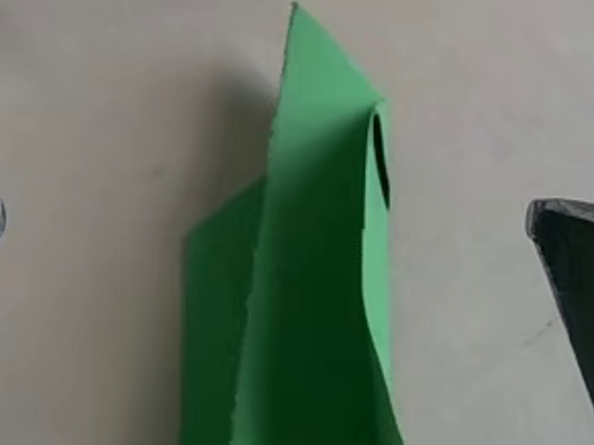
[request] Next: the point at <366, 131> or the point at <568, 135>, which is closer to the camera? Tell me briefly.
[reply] The point at <366, 131> is nearer.
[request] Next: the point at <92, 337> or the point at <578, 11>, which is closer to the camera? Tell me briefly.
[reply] The point at <92, 337> is nearer.
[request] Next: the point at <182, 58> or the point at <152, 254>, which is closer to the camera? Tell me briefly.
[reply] The point at <152, 254> is nearer.
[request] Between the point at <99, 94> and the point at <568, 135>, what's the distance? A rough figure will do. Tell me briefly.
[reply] Just about 14 centimeters.
